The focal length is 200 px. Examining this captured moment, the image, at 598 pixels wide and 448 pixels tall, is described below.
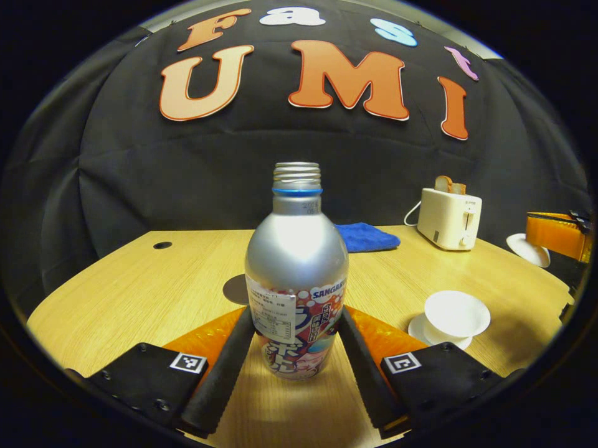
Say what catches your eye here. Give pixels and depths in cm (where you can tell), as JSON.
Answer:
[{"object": "light wooden counter", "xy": [141, 292], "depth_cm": 22.9}, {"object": "water bottle", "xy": [296, 274]}, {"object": "teacup", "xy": [456, 314]}, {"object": "lid", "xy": [529, 250]}]

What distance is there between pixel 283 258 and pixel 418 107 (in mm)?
699

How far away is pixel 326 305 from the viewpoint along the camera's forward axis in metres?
0.098

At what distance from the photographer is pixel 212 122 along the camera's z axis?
439mm

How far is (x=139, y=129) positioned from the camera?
0.404 m

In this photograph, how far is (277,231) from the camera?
0.098 metres

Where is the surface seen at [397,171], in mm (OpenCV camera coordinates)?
(305, -184, 542)

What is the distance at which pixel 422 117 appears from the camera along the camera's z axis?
45.9cm

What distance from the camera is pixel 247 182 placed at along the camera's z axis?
51.9 cm

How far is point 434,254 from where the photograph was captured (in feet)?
1.253

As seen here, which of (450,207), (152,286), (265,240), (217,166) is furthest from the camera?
(217,166)

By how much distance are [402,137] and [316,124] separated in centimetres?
27.5

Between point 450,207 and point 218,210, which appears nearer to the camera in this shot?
point 450,207

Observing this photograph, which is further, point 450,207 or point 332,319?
point 450,207

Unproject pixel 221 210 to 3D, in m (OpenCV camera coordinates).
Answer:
(-0.224, -0.047, 0.545)

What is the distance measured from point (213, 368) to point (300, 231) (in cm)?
8.8

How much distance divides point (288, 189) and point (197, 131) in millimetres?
520

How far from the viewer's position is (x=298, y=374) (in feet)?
0.376
